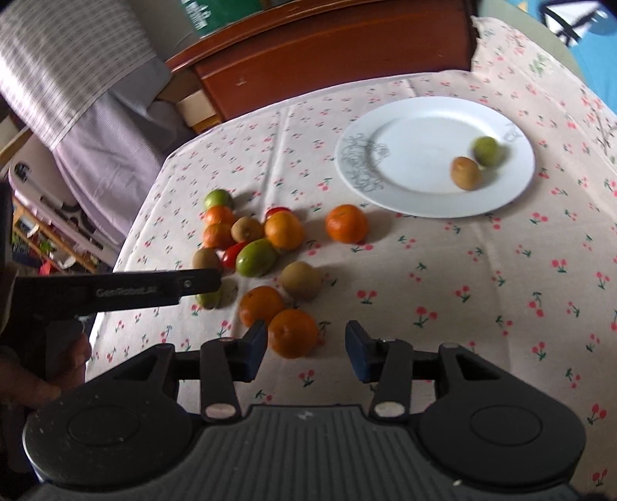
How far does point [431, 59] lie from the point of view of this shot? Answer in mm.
about 327mm

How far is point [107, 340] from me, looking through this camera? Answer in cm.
about 26.4cm

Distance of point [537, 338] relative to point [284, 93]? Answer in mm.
about 460mm

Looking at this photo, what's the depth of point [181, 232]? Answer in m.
about 0.325m

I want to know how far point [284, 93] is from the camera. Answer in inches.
about 16.1in

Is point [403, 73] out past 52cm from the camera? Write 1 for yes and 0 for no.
0

